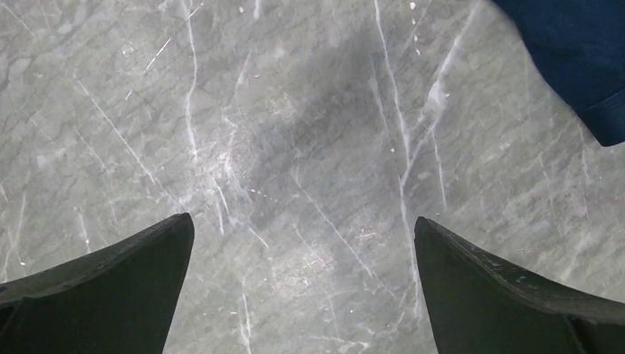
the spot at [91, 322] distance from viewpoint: 8 cm
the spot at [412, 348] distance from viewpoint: 30 cm
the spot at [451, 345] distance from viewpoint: 11 cm
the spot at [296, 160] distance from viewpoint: 27 cm
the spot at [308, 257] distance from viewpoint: 28 cm
